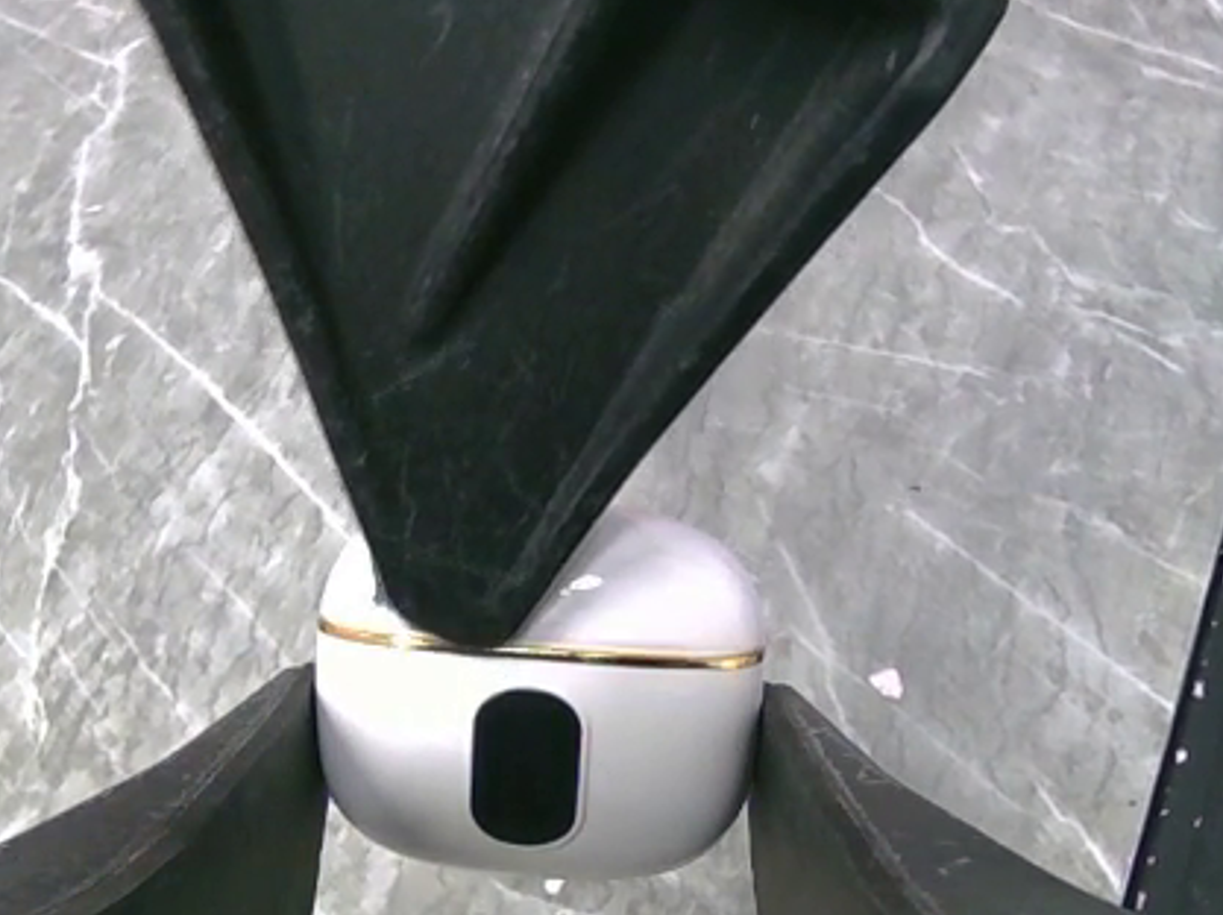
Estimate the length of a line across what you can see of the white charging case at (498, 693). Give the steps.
Physical size ≈ 5.1 cm
Edges: (318, 693), (761, 693)
Apparent size = 761 - 318 = 443 px
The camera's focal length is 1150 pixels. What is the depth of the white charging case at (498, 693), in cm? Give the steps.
Distance from the camera = focal length · physical size / apparent size = 1150 · 5.1 / 443 = 13.2 cm
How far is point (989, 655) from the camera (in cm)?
32.1
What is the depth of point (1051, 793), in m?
0.30
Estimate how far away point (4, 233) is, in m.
0.48
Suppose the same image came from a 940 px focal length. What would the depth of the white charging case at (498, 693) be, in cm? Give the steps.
Distance from the camera = focal length · physical size / apparent size = 940 · 5.1 / 443 = 10.8 cm
